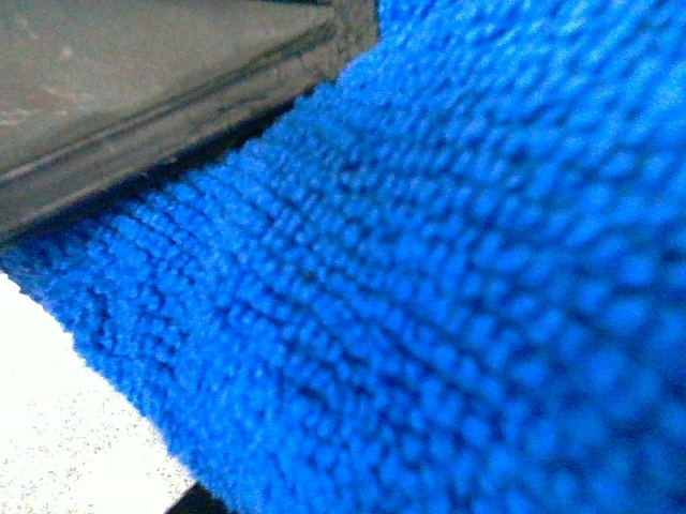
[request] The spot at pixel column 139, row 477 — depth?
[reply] 0.379 metres.
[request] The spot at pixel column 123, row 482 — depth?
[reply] 0.380 metres.
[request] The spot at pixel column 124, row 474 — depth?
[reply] 0.385 metres.
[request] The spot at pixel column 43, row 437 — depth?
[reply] 0.439 metres.
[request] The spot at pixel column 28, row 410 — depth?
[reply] 0.469 metres.
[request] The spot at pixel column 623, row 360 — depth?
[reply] 0.032 metres.
